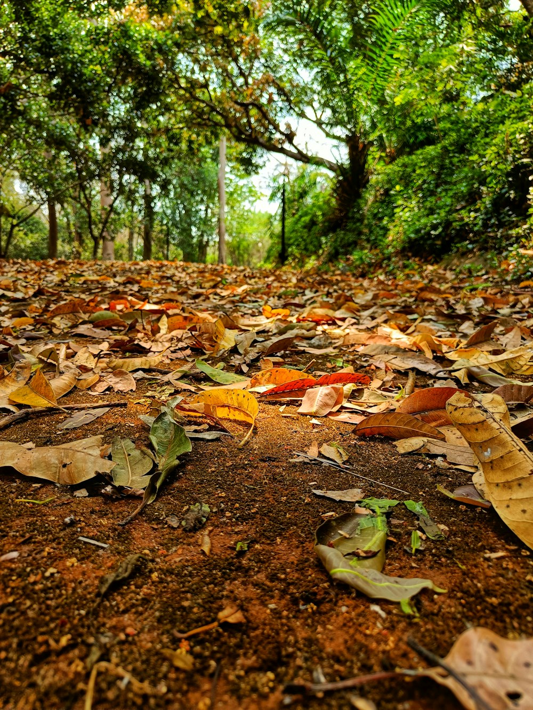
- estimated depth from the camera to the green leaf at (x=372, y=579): 28.3 cm
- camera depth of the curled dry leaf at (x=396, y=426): 43.8 cm
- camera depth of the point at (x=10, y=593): 26.8 cm
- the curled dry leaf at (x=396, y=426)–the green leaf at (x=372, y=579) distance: 17.2 cm
